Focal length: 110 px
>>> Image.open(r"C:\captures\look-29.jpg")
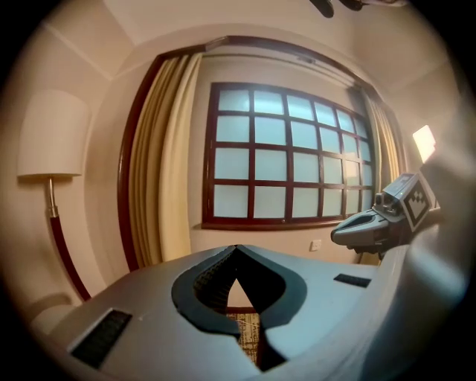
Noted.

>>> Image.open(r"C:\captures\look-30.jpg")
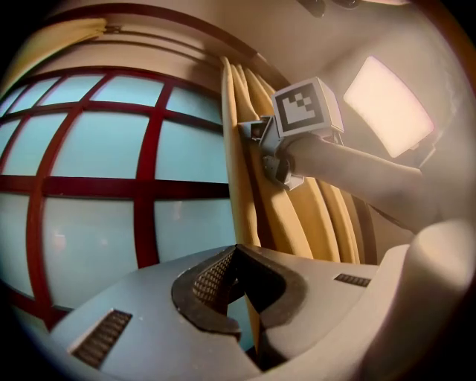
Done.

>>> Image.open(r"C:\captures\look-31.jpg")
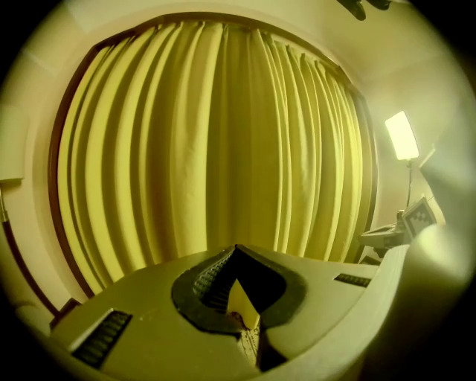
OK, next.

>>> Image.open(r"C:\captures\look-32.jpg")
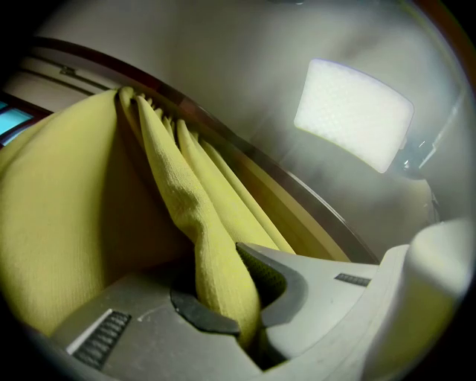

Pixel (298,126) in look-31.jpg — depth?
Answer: 55.3 cm.
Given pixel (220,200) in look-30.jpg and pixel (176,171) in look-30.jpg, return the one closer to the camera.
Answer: Pixel (176,171) in look-30.jpg.
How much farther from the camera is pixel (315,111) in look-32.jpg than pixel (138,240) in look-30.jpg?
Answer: 16.4 cm.
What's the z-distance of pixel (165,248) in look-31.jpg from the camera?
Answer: 42.7 cm.
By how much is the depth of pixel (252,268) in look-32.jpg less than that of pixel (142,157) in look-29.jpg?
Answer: 39.3 cm.
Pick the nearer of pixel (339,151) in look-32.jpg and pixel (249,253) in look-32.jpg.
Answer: Pixel (249,253) in look-32.jpg.
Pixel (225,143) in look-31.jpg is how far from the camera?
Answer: 47.8 cm.
